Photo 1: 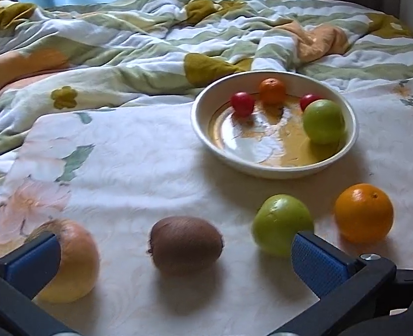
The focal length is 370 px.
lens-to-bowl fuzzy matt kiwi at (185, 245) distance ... 292 millimeters
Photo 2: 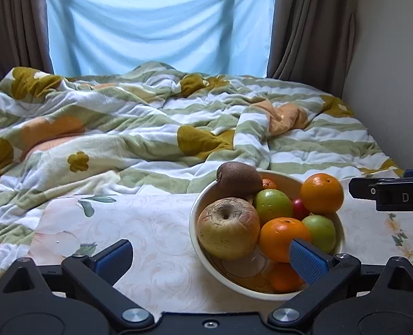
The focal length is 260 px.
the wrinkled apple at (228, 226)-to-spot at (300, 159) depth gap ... 508 millimeters
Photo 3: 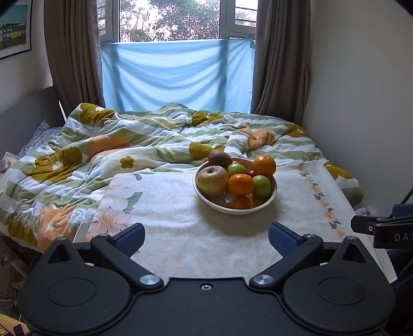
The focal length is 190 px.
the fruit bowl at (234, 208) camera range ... 390 millimeters
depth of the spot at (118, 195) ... 435 millimeters
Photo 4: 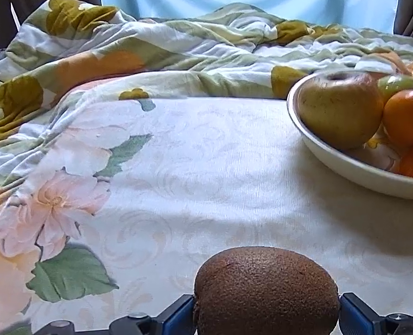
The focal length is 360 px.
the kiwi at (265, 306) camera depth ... 110 millimeters
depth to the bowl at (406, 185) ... 206 millimeters
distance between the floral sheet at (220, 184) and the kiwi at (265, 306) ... 160 millimeters
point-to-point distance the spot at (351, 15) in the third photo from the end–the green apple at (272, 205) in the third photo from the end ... 1281 millimeters
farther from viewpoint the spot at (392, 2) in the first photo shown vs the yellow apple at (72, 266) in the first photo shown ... the spot at (392, 2) in the first photo shown
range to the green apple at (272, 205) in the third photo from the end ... 291 millimeters
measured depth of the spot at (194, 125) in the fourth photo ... 337 millimeters
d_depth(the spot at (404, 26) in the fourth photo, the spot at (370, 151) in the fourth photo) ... 948 millimeters
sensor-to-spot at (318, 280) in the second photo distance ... 75 millimeters
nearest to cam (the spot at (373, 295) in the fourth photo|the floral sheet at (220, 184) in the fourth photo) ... the spot at (373, 295) in the fourth photo
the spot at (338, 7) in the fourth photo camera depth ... 1341 millimeters
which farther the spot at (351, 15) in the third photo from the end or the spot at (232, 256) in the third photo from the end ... the spot at (351, 15) in the third photo from the end
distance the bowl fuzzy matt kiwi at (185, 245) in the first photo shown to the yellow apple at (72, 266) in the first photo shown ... 91 millimeters
